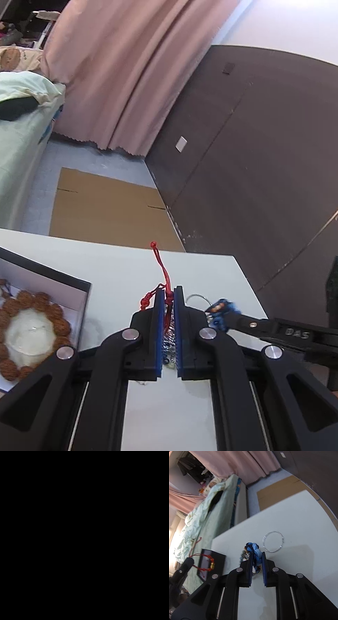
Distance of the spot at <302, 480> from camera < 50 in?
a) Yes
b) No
a

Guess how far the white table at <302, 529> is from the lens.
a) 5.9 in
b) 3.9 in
a

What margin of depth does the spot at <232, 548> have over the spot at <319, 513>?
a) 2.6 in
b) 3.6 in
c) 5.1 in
c

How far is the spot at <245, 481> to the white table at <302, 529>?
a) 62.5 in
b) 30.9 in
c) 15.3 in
a

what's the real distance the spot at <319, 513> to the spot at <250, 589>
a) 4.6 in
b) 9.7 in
b

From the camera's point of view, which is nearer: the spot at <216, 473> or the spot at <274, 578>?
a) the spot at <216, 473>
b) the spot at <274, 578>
b

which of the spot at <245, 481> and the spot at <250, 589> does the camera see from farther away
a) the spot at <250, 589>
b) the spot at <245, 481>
b

